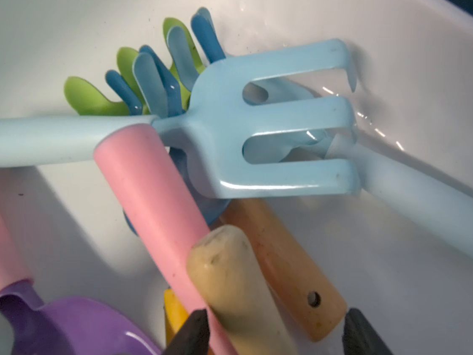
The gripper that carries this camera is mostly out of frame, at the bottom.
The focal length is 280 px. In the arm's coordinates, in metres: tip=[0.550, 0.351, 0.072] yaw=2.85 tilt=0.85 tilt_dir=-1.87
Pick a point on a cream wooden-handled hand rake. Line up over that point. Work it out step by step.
Cream wooden-handled hand rake: at (228, 263)
Spot straight below the gripper: (269, 334)
Offset right in the image ≈ -0.013 m
Offset up in the image ≈ 0.020 m
Image right, in the arm's axes = (cos(yaw), sin(yaw)) = (cos(2.85), sin(2.85)) = (-0.958, 0.287)
Image up, in the arm's axes = (-sin(yaw), cos(yaw)) = (-0.287, -0.958)
Move = offset right × image right + offset up × image up = -0.013 × (-0.958, 0.287) + 0.020 × (-0.287, -0.958) = (0.007, -0.023) m
New position = tip + move = (0.550, 0.351) + (0.007, -0.023) = (0.557, 0.328) m
Length of the move = √(0.007² + (-0.023)²) = 0.024 m
Lined up already (within 0.02 m)? 0.024 ≥ 0.02, so no
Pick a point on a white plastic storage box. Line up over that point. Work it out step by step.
White plastic storage box: at (433, 61)
Spot straight below the gripper: (269, 334)
Offset right in the image ≈ 0.073 m
Offset up in the image ≈ 0.103 m
Image right, in the arm's axes = (cos(yaw), sin(yaw)) = (cos(2.85), sin(2.85)) = (-0.958, 0.287)
Image up, in the arm's axes = (-sin(yaw), cos(yaw)) = (-0.287, -0.958)
Move = offset right × image right + offset up × image up = 0.073 × (-0.958, 0.287) + 0.103 × (-0.287, -0.958) = (-0.099, -0.078) m
New position = tip + move = (0.550, 0.351) + (-0.099, -0.078) = (0.451, 0.273) m
Length of the move = √((-0.099)² + (-0.078)²) = 0.126 m
Lined up already (within 0.02 m)? 0.126 ≥ 0.02, so no
